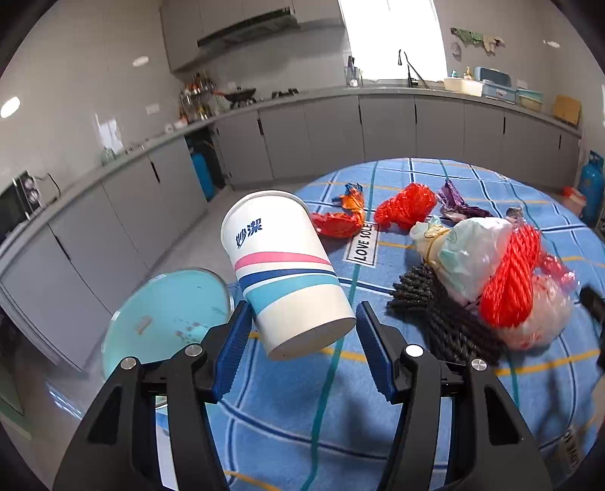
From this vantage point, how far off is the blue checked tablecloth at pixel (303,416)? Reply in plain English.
About 13.7cm.

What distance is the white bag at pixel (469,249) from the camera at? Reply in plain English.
Looks like 12.7cm.

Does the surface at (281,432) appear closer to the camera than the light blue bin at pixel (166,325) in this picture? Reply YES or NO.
YES.

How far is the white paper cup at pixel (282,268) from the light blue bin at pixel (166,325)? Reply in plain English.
Estimated: 35.4cm.

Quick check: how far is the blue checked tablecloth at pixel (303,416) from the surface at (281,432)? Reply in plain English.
2.5cm or so.

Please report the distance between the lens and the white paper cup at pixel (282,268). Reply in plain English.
11.3cm from the camera.

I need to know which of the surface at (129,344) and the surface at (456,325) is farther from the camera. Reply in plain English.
I think the surface at (129,344).

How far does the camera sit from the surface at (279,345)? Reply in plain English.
9.8cm or so.

